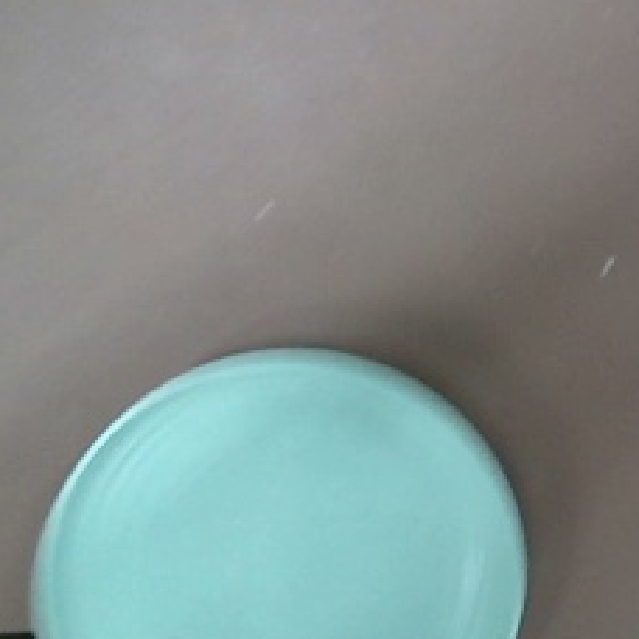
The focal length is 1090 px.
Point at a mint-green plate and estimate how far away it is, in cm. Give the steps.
Pixel: (284, 567)
Edge pixels: (35, 587), (525, 587)
Apparent size = 525 - 35 = 490 px
Actual size ≈ 20.4 cm
Distance = focal length · actual size / apparent size = 1090 · 20.4 / 490 = 45.4 cm
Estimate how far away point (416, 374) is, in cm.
47.3
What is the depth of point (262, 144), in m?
0.455
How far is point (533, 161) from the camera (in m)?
0.471
